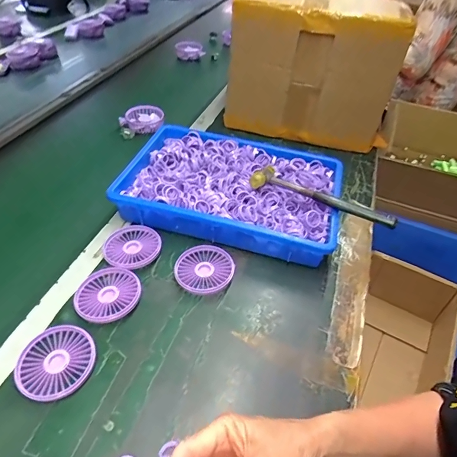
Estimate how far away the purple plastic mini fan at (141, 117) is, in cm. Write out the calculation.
Opposite edges: (118, 119), (163, 119)
Physical span ≈ 11.1 cm
Apparent span = 163 − 118 = 45 px
Focal length ≈ 360 px
Depth = focal length × physical span / apparent span = 360 × 11.1 / 45 = 88.8 cm
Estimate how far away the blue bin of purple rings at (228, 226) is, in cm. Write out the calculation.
Opposite edges: (107, 187), (337, 240)
Physical span ≈ 42.2 cm
Apparent span = √((337 − 107)² + (240 − 187)²) = 236 px
Depth = focal length × physical span / apparent span = 360 × 42.2 / 236 = 64.4 cm
